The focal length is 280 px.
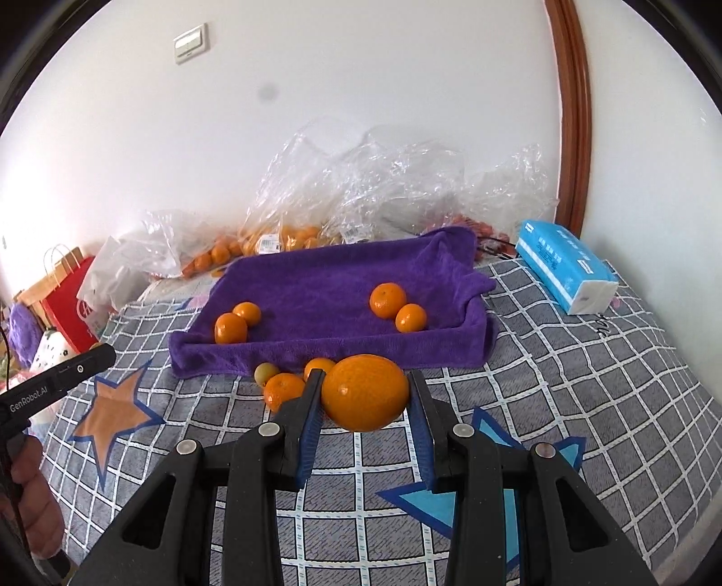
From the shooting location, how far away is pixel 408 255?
40.8cm

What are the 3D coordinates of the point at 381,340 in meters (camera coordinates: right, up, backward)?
(0.014, -0.029, -0.248)

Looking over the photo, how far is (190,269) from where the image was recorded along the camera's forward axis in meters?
0.470

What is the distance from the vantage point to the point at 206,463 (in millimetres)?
62

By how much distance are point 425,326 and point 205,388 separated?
0.812 feet

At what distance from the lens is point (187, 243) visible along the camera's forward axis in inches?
16.70

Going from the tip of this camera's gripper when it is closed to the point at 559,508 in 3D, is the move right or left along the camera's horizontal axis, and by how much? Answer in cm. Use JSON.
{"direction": "right", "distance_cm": 4.6}

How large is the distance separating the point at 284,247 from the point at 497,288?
1.143ft

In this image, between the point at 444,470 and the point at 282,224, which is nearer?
the point at 444,470

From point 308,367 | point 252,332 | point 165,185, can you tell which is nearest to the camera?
point 308,367

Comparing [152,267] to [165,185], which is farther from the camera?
[165,185]

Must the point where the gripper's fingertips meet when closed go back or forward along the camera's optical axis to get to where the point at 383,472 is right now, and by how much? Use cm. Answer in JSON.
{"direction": "forward", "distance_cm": 5.1}

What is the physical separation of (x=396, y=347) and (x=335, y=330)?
0.088 m

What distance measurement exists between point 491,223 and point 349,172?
26.9cm

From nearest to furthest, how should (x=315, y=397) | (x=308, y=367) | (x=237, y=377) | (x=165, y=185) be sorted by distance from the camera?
(x=315, y=397), (x=308, y=367), (x=237, y=377), (x=165, y=185)

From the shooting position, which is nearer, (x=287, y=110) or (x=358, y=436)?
(x=358, y=436)

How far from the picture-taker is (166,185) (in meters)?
0.497

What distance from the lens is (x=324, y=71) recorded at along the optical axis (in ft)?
1.245

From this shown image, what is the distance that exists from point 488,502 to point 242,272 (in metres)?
0.428

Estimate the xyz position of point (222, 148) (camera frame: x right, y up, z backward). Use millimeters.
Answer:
(-305, 337, -462)

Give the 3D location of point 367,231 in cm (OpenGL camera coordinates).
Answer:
(0.3, 12.0, -43.0)

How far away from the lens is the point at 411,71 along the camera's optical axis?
0.377 metres

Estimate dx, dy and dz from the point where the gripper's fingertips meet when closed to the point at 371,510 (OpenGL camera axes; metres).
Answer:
(0.003, -0.102, -0.024)

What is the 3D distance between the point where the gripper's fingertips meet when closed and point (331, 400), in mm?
34

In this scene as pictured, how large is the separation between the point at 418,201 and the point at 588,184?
42.5 cm

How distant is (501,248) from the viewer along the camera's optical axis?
0.425 m

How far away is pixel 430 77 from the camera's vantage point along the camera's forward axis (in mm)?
382
